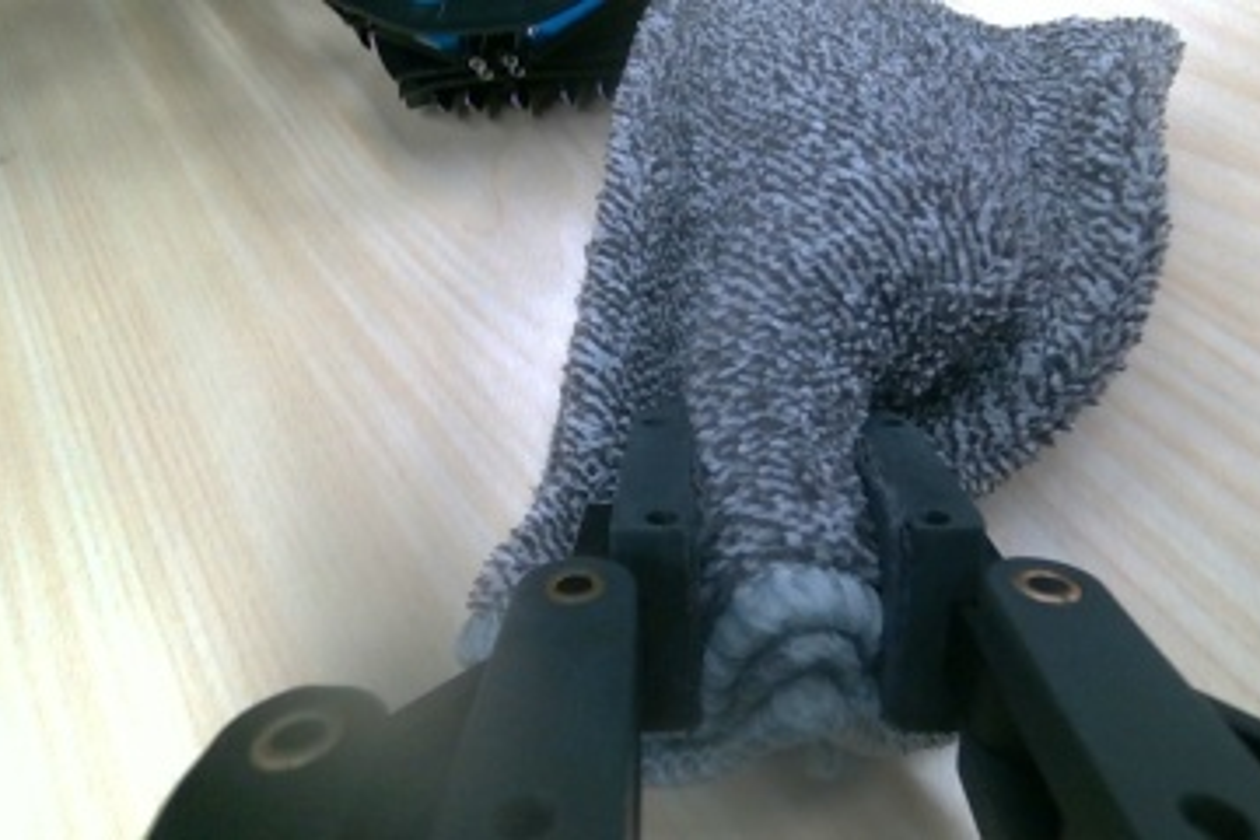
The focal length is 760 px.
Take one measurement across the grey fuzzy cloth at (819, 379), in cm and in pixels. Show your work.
Physical size ≈ 6.3 cm
Endpoints: (579, 309), (1046, 445)
Size in pixels = √((1046 − 579)² + (445 − 309)²) = 486 px
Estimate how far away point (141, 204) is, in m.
0.178
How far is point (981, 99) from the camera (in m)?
0.103
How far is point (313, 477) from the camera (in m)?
0.137
